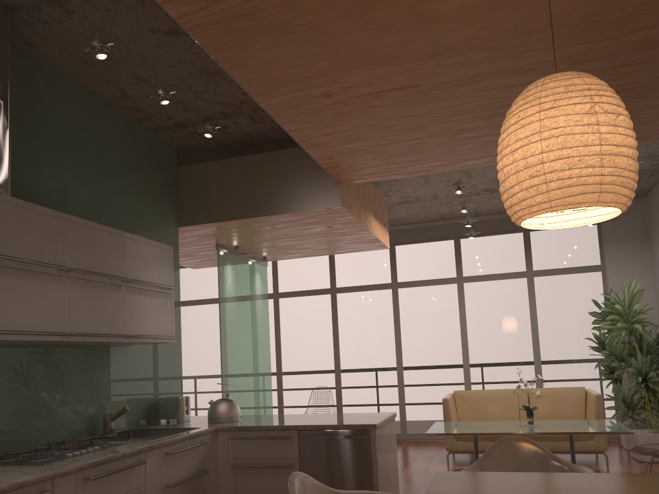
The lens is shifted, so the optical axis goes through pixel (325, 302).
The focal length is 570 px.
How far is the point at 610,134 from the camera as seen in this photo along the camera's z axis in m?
1.62

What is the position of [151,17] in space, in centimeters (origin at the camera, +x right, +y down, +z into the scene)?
(-102, -167, 333)

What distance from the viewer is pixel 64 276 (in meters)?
3.28

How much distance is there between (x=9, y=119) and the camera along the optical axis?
10.2ft

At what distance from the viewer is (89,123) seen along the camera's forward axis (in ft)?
13.7

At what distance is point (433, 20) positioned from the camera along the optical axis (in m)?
2.46

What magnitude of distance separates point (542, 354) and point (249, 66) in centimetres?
687

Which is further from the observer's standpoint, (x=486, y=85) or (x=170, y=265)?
(x=170, y=265)

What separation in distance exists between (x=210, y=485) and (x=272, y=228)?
2.49 m

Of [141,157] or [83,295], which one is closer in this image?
[83,295]

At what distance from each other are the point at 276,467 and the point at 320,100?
2.44 meters

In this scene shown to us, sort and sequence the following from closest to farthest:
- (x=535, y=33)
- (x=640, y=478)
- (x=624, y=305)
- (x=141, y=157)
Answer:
1. (x=640, y=478)
2. (x=535, y=33)
3. (x=141, y=157)
4. (x=624, y=305)

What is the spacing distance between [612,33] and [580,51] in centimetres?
17

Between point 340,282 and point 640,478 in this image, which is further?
point 340,282

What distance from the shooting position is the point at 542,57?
282 cm

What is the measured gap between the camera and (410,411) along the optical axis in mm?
8844

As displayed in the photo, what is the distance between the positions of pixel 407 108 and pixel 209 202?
7.85ft

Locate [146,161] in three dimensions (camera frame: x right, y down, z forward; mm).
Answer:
(-1517, -1197, 4818)

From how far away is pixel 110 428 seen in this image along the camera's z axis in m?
3.97

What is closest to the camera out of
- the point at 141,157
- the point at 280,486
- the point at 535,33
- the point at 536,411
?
the point at 535,33

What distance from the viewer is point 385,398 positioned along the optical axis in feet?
29.4

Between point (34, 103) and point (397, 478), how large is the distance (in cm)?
369

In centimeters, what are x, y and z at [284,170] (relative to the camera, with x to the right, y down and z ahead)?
(-36, -115, 496)
